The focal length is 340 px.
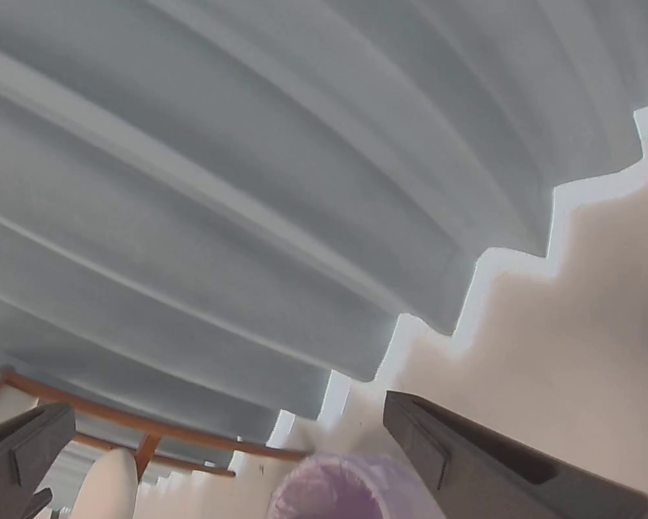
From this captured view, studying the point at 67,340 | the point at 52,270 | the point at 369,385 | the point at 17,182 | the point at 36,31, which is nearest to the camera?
the point at 36,31

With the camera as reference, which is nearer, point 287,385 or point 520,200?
point 520,200

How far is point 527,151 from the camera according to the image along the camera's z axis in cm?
47.0

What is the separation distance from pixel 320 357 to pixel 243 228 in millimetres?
290

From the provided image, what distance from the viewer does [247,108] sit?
0.370m

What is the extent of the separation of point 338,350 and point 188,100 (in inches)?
19.97

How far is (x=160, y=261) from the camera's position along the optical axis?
44.4cm

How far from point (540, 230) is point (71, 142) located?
2.484ft

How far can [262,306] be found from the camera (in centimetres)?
54.8

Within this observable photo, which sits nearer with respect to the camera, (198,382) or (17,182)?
(17,182)

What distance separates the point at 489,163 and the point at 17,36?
0.610 meters

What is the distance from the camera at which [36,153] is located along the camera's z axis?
0.316 metres

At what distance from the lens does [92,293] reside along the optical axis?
48.1 cm

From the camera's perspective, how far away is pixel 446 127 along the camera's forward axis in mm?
415

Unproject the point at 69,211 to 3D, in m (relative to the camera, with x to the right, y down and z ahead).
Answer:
(-0.331, -0.062, 0.358)

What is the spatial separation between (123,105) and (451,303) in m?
0.626

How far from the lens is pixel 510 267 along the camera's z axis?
2.020 feet

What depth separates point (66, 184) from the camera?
0.349 metres

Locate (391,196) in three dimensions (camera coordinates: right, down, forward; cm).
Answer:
(10.0, -9.1, 50.1)

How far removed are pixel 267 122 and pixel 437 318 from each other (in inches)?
18.48

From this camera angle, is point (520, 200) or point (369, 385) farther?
point (369, 385)

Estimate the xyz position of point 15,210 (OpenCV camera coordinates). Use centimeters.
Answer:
(-39.4, -6.1, 31.5)

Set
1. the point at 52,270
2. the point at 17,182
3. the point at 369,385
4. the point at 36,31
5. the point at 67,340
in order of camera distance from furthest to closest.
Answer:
the point at 369,385 > the point at 67,340 > the point at 52,270 > the point at 17,182 > the point at 36,31
